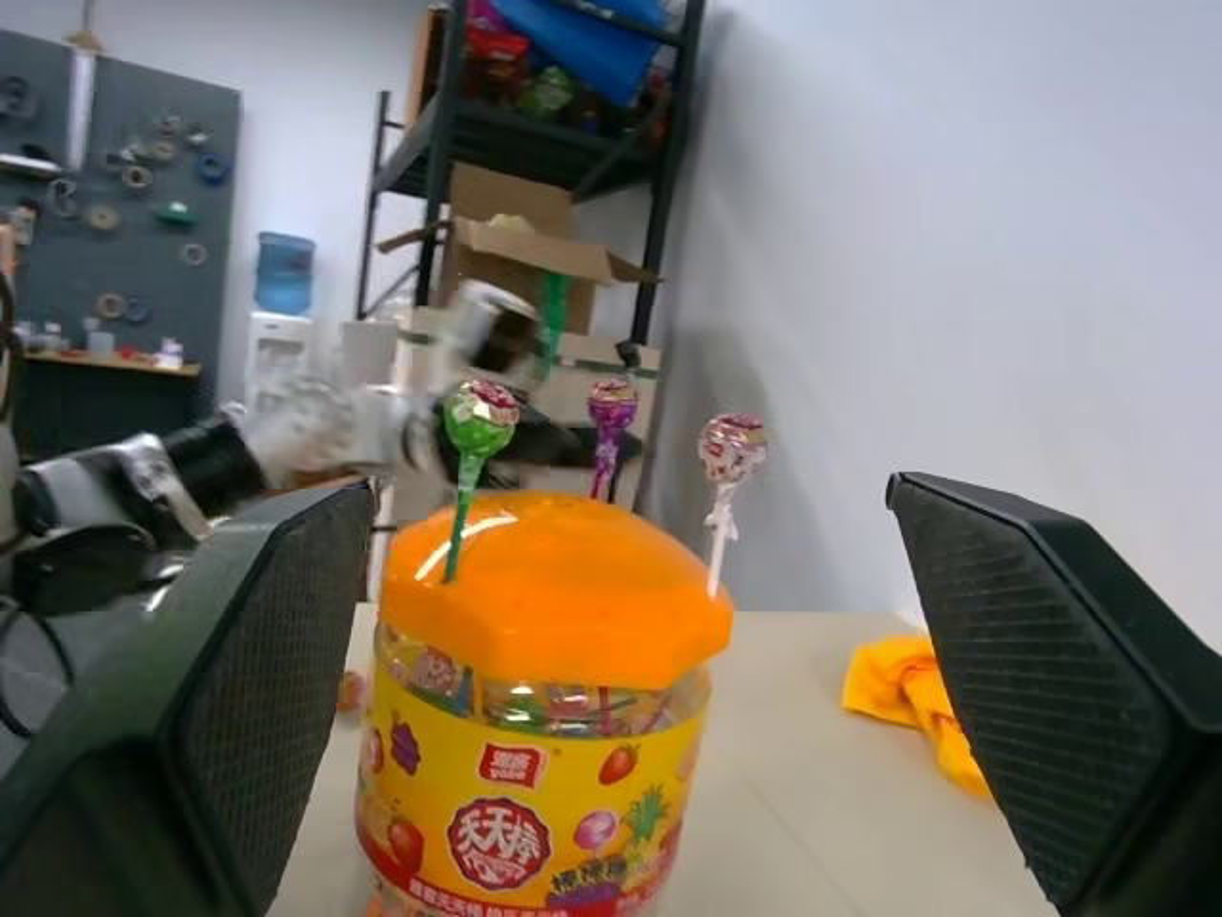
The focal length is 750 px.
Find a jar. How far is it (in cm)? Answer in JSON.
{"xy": [541, 686], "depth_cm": 27.8}
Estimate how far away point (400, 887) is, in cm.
30.9
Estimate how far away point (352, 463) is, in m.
0.467
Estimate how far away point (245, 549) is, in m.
0.072
